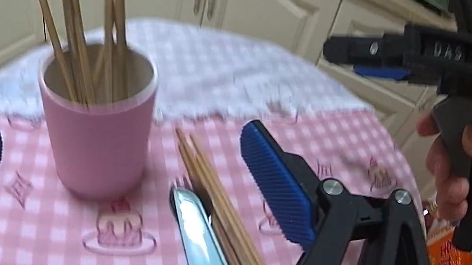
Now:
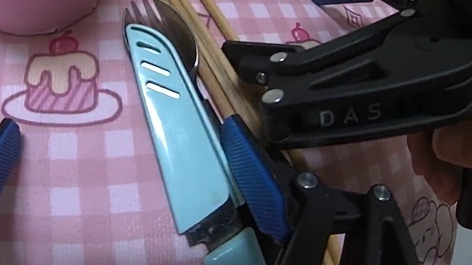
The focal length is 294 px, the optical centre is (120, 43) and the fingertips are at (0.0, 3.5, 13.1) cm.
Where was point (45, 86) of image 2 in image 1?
[109, 231]
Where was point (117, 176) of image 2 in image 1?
out of view
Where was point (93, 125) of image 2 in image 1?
[139, 254]
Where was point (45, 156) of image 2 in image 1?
out of view
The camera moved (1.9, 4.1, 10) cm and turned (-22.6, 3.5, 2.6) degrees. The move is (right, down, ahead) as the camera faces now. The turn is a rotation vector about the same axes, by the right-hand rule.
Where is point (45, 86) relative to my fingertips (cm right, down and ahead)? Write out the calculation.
Match in image 1: (109, 231)
Lens distortion: large, but it mostly cancels out here
With the camera's turn undone = (109, 231) rotated by (22.6, -3.5, -2.6) degrees = (99, 96)
Parallax in x = 99 - 45 = 54 px
Pixels from centre = 99 - 120 = -21 px
Depth = (focal length · move right - pixels from centre · move ahead) / parallax = (294 · 1.9 - (-21) · 10) / 54 = (558.6 - (-210)) / 54 = 768.6 / 54 = 14.2 cm
Right of the camera = (x - centre x) · depth / focal length = (45 - 120) · 14.2 / 294 = -3.6 cm
Down from the camera = (y - centre y) · depth / focal length = (86 - 43) · 14.2 / 294 = 2.1 cm
From the fingertips = (right, down, depth) - fingertips = (-3.6, 2.1, 14.2) - (0.0, 3.5, 13.1) = (-3.6, -1.4, 1.1) cm
Between the fingers? maybe
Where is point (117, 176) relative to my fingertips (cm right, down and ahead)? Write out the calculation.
Match in image 1: out of view, so can't triangulate
Depth ≈ 11.2 cm
Right of the camera ≈ -0.1 cm
Down from the camera ≈ 5.5 cm
From the fingertips = (right, down, depth) - fingertips = (-0.1, 5.5, 11.2) - (0.0, 3.5, 13.1) = (-0.1, 2.0, -1.9) cm
Between the fingers? maybe
